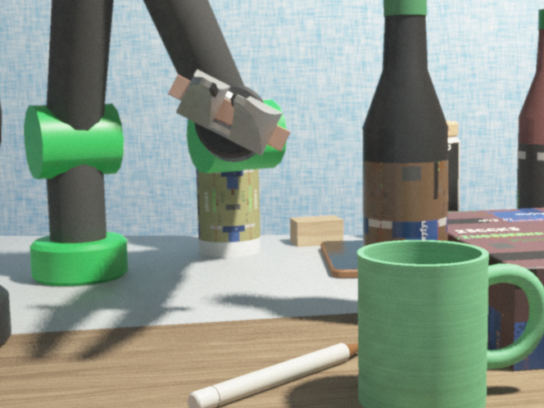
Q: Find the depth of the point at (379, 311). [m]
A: Maybe 0.410 metres.
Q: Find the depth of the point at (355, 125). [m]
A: Maybe 1.071 metres.
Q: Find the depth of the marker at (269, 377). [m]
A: Maybe 0.455 metres.
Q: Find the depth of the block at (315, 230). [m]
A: Maybe 0.874 metres.
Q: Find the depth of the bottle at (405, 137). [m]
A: Maybe 0.547 metres.
